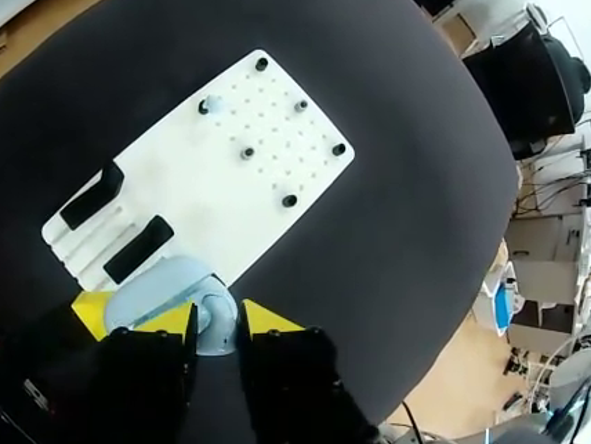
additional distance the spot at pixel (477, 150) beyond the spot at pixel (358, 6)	0.081 m.
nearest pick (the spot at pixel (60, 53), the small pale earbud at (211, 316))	The small pale earbud at (211, 316).
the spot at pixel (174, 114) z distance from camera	0.244 m.
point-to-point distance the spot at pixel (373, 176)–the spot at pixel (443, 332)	0.271 m.
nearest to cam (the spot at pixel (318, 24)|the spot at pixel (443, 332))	The spot at pixel (318, 24).
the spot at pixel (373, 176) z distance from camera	0.334 m.
